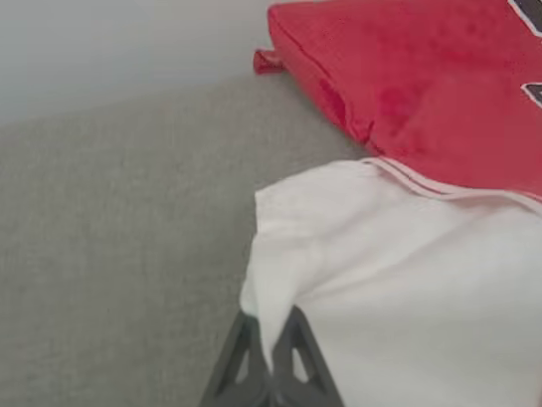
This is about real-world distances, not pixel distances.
[request] How far is the spot at pixel (257, 17) located from the spot at pixel (215, 282)?
[reply] The actual distance between the spot at pixel (257, 17) and the spot at pixel (215, 282) is close to 0.241 m.
[request] Is the spot at pixel (453, 86) in excess of 0.1 m from the lens?
[reply] yes
[request] From where the camera stands, is the spot at pixel (503, 35) or the spot at pixel (215, 282) closer?
[reply] Of the spot at pixel (215, 282) and the spot at pixel (503, 35), the one nearer the lens is the spot at pixel (215, 282).
[request] I want to know how far the spot at pixel (7, 26) is from the camera.
[reply] Judging by eye, the spot at pixel (7, 26) is 0.347 m from the camera.
[request] What's the extra depth of the spot at pixel (109, 29) beyond the spot at pixel (0, 135)?
[reply] Behind the spot at pixel (0, 135), at a greater camera distance, sits the spot at pixel (109, 29), by 0.075 m.
[request] What distance separates the spot at pixel (257, 17) from the camera?
[reply] Seen from the camera, the spot at pixel (257, 17) lies at a depth of 0.381 m.
[request] how far apart the spot at pixel (503, 35) and the spot at pixel (109, 29)
[reply] A straight line from the spot at pixel (503, 35) to the spot at pixel (109, 29) would be 0.265 m long.
